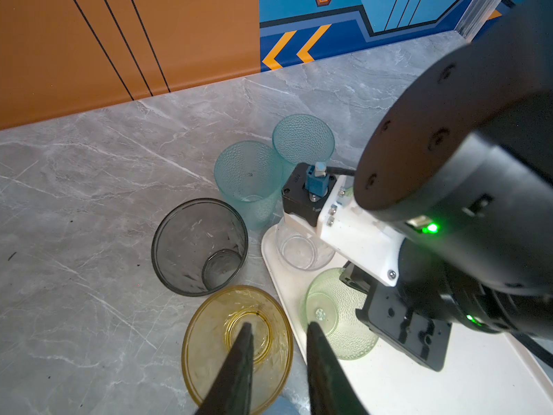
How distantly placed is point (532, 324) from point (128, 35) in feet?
1.821

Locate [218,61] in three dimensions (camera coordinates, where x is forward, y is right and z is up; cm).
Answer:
(47.8, -11.9, 28.2)

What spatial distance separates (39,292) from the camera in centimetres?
31.7

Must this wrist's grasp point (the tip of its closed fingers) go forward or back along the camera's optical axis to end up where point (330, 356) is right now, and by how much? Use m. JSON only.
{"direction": "back", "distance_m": 0.021}

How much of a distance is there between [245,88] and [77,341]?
467mm

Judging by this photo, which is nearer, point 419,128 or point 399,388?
point 419,128

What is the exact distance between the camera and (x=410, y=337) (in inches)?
5.94

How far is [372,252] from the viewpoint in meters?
0.153

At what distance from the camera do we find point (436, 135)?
0.066 meters

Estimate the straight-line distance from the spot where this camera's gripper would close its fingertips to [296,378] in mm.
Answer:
245

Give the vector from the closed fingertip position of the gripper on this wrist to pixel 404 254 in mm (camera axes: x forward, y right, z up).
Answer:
(57, 83, 20)

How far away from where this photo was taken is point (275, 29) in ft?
1.528

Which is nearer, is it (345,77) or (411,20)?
(345,77)

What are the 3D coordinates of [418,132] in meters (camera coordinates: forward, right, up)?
(0.075, 0.046, 0.023)

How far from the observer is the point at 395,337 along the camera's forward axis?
148 millimetres

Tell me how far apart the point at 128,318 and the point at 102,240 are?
0.379 feet

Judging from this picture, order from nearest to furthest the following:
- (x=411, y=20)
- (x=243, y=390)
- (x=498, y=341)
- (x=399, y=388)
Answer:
(x=243, y=390) < (x=399, y=388) < (x=498, y=341) < (x=411, y=20)

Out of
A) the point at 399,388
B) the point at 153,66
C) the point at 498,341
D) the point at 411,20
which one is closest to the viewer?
the point at 399,388

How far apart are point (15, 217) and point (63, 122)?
174 millimetres

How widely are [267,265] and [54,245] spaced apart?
30.6cm

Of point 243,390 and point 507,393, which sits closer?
point 243,390

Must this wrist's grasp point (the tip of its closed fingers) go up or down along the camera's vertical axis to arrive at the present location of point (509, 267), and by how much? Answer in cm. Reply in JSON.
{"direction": "up", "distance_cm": 3.3}

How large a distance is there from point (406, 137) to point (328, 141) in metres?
0.223

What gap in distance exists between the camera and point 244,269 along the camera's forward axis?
0.338 metres

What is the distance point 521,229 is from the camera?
0.059 meters

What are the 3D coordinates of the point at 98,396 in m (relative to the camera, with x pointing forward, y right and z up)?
(0.277, -0.205, -0.204)

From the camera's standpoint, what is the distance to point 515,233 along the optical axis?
0.198 ft
